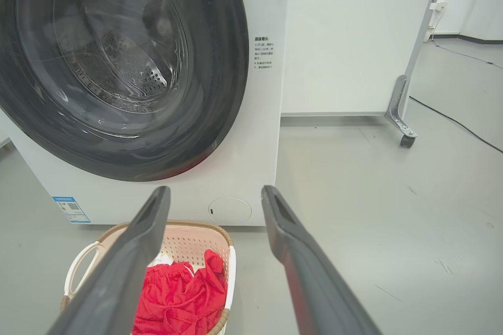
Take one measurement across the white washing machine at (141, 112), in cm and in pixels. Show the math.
True span ≈ 53.2 cm
Opposite edges: (4, 112), (279, 112)
Apparent span = 279 - 4 = 275 px
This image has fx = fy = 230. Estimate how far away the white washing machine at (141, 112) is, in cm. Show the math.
Distance from the camera = focal length * true span / apparent span = 230 * 53.2 / 275 = 44.5 cm
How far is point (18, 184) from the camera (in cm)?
102.0
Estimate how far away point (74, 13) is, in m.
0.383
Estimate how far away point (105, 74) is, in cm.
45.2
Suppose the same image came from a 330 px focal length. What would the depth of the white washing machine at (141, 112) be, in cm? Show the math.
Distance from the camera = focal length * true span / apparent span = 330 * 53.2 / 275 = 63.8 cm
